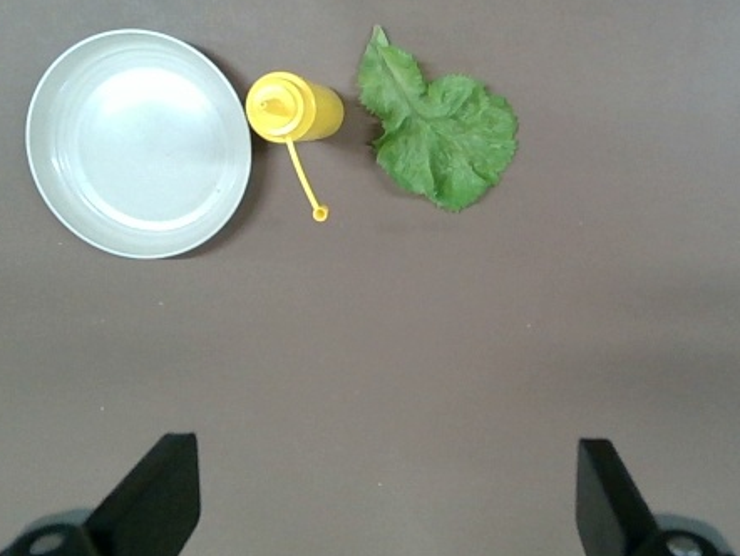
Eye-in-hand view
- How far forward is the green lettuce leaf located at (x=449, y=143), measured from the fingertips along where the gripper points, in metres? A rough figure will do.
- roughly 0.41 metres
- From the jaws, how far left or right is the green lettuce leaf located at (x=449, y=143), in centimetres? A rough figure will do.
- 3 centimetres to the right
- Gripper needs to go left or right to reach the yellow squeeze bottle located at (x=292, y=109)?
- left
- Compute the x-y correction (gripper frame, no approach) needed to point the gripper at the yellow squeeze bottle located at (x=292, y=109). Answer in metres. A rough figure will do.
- 0.08 metres to the left, then 0.10 metres up
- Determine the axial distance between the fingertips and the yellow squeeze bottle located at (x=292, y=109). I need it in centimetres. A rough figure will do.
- roughly 28 centimetres
